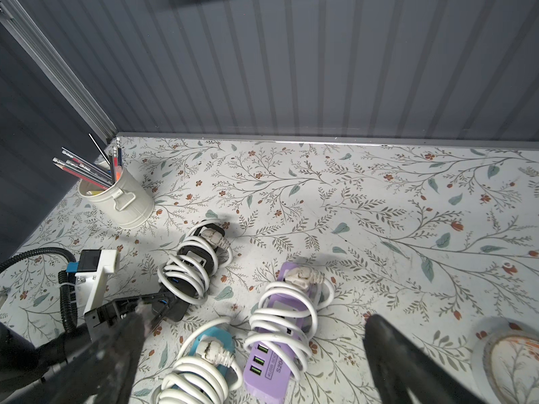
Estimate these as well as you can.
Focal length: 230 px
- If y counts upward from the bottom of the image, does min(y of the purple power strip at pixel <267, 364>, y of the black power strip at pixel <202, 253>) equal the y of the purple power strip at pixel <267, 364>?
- Yes.
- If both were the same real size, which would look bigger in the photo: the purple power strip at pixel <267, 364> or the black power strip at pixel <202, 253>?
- The purple power strip.
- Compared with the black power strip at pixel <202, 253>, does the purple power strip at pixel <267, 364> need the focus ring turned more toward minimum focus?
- Yes.
